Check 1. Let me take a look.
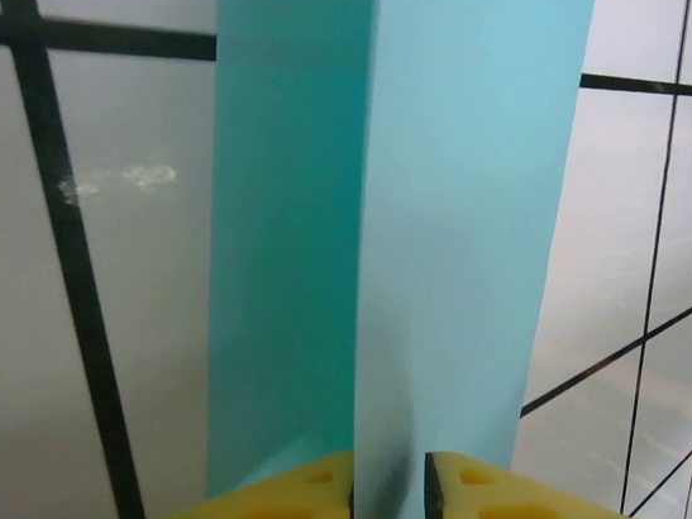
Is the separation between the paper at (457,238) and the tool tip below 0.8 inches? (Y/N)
N
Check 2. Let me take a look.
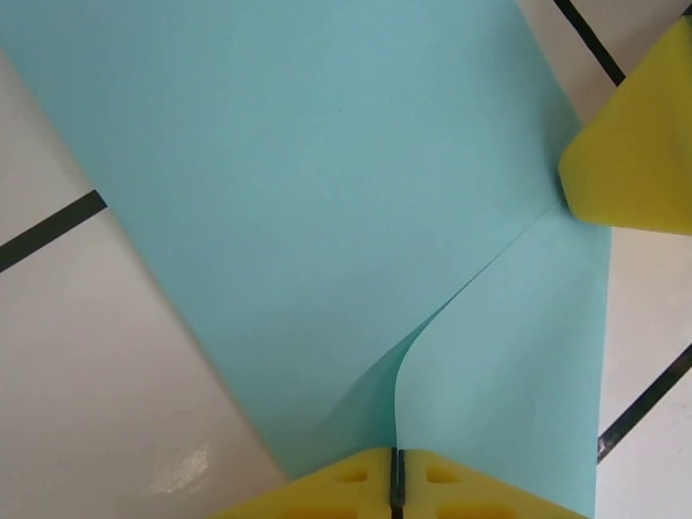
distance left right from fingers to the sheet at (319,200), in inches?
Left: 0.6 inches
